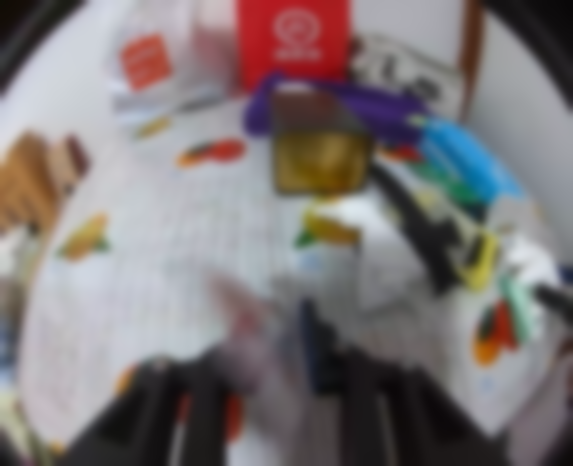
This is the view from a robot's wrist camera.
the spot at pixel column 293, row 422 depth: 9 centimeters
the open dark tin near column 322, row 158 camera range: 16 centimeters
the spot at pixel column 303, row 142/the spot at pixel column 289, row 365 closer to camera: the spot at pixel column 289, row 365
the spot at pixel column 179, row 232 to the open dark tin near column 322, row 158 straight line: 13 centimeters
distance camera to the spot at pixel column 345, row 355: 7 centimeters
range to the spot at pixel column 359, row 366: 7 centimeters
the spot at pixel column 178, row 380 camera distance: 6 centimeters
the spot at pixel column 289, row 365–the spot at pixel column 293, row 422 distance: 3 centimeters
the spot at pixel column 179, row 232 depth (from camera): 16 centimeters
